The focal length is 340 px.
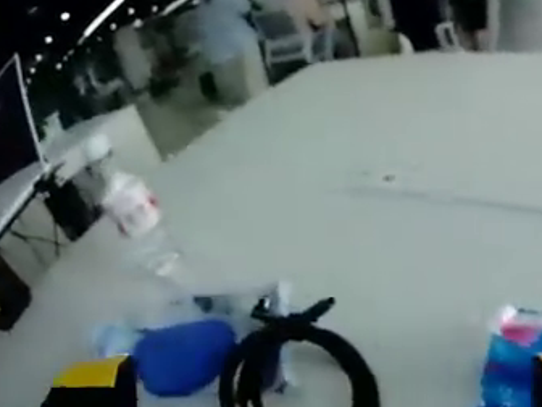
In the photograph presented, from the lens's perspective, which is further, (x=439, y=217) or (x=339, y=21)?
(x=339, y=21)

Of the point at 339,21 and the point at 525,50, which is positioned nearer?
the point at 525,50

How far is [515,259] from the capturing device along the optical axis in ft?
0.735

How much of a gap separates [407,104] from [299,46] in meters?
2.419

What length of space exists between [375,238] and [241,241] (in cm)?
15.3

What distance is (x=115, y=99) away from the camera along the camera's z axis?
14.657ft

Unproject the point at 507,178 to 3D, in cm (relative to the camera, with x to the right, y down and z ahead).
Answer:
(24.8, -2.9, 30.1)

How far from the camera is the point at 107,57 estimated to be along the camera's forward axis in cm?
420.5

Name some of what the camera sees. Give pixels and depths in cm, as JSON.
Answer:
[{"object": "pouch", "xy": [179, 357], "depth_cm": 26.7}, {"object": "coil", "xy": [300, 398], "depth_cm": 21.0}, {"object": "long white strip", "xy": [473, 193], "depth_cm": 30.7}, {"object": "wipes packet", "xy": [507, 385], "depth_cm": 14.0}]

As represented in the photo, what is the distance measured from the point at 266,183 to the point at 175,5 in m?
4.895

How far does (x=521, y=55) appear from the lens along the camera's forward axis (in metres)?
0.599

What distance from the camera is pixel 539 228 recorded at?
0.769 feet

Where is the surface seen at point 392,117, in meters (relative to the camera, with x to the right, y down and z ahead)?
(0.192, -0.141, 0.515)

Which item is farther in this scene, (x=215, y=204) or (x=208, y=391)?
(x=215, y=204)

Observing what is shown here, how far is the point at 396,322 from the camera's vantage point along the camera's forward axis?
23.1 centimetres

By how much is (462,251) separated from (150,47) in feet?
16.944

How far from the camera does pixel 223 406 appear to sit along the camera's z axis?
0.198m

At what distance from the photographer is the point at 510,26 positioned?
96.1cm
